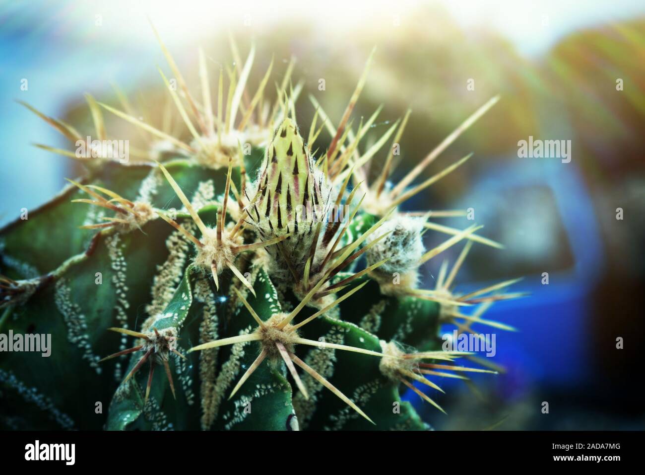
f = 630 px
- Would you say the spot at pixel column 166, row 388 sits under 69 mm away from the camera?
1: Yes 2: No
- 2
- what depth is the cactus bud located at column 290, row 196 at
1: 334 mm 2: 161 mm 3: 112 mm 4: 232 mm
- 3
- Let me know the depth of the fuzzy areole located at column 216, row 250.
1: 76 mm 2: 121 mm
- 2
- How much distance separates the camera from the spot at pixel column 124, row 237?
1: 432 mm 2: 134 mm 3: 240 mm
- 2
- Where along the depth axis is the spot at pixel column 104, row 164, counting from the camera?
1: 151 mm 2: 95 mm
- 1
